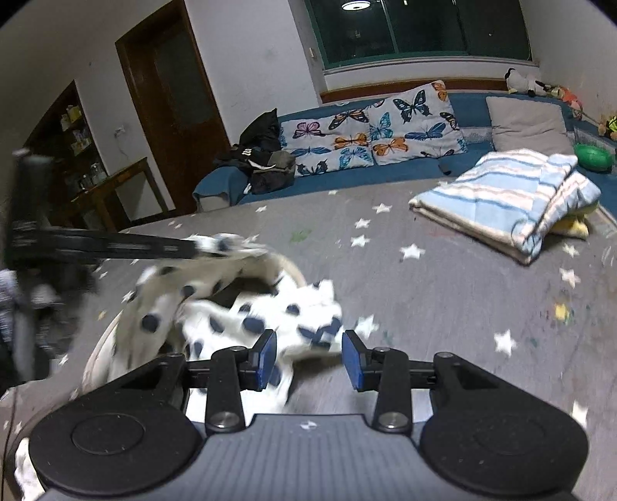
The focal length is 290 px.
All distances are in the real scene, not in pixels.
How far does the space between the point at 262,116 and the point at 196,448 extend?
2.05 m

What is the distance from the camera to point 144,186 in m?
2.52

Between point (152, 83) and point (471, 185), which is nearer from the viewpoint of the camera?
point (471, 185)

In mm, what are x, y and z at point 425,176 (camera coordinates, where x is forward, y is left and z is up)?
(1282, -581, 445)

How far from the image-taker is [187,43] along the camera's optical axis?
5.740 feet

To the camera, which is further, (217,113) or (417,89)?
(217,113)

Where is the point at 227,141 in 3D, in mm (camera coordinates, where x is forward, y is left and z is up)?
(2093, 652, 1006)

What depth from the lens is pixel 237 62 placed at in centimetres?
167.5

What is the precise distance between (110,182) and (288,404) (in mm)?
2572

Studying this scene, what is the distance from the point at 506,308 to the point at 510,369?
0.214 ft

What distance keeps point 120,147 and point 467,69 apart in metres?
3.30

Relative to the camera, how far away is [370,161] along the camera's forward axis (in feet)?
5.11

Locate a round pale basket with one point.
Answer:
(294, 271)

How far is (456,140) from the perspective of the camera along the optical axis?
1.44 meters

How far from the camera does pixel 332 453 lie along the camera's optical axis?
4.7 centimetres

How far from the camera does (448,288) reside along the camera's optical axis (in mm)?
255

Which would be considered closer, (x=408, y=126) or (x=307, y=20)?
(x=408, y=126)

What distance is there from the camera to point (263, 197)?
1.51 metres

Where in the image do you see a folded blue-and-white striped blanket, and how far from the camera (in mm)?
(501, 197), 273 mm
